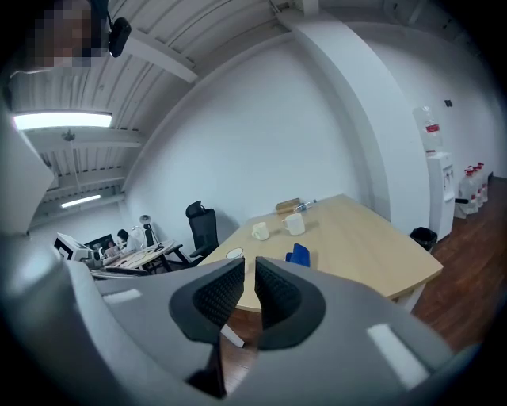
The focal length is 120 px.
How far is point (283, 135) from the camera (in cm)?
103.1
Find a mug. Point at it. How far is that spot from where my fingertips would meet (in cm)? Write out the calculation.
Where the fingertips would meet: pixel (245, 256), depth ≈ 10.7 cm
Mug: pixel (293, 223), depth ≈ 59.3 cm
Ahead = object depth - fingertip depth = 59.3 - 10.7 = 48.6 cm
Right of the fingertips ≈ 21.7 cm
Down from the fingertips ≈ 6.6 cm
Distance = √(ahead² + right² + down²) = √(48.6² + 21.7² + 6.6²) = 53.6 cm
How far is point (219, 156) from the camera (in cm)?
133.3
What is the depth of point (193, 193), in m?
1.613
